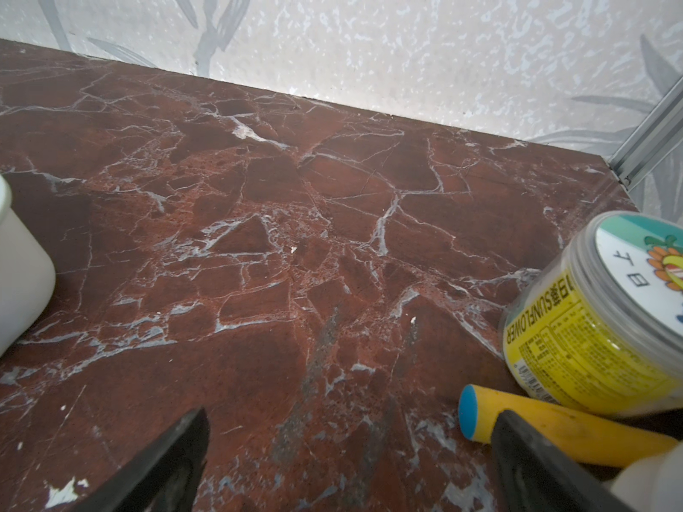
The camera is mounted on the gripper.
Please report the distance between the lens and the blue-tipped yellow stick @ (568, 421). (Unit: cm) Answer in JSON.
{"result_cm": 14.2}
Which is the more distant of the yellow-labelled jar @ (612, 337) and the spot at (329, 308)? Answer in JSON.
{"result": "spot at (329, 308)"}
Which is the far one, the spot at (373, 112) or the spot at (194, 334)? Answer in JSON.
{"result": "spot at (373, 112)"}
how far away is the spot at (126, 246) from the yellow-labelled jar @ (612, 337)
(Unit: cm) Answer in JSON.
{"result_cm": 29.4}
